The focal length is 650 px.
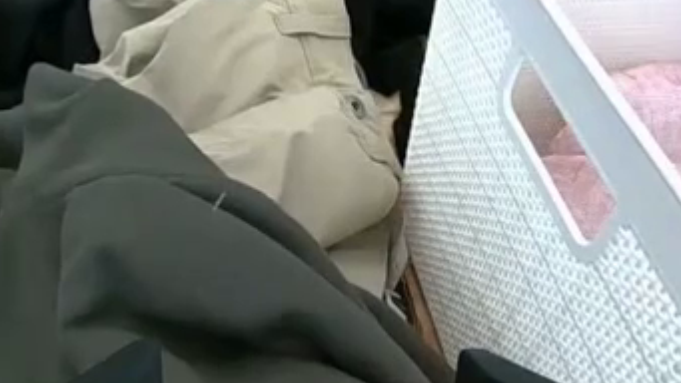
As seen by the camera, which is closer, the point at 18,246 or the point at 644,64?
the point at 18,246

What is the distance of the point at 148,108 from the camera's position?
12.19 inches

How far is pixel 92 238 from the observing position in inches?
9.81

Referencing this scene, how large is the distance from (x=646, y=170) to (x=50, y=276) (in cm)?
22.8

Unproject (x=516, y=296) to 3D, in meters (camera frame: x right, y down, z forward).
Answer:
(0.077, 0.047, 0.296)

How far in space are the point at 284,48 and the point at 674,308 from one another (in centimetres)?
30.1

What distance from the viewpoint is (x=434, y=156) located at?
1.234 ft

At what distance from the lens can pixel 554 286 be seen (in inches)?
10.45

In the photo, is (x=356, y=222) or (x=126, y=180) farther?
(x=356, y=222)

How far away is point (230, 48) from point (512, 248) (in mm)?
217

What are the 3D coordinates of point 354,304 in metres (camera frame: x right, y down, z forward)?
(0.005, 0.044, 0.250)

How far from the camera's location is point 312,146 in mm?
367

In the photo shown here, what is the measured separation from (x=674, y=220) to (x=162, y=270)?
17.0 centimetres

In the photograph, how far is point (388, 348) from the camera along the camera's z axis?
0.239 m

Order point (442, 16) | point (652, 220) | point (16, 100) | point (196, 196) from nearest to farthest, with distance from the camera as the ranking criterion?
1. point (652, 220)
2. point (196, 196)
3. point (442, 16)
4. point (16, 100)

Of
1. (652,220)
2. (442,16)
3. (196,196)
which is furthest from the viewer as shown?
(442,16)

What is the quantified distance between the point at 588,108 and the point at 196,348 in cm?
16.0

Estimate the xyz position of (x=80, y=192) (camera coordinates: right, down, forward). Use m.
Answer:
(-0.115, 0.000, 0.275)

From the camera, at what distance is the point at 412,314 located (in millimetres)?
400

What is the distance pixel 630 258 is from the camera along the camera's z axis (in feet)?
0.720

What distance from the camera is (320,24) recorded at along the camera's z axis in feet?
1.508

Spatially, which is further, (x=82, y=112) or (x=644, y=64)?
(x=644, y=64)

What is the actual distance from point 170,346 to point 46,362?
0.065 metres
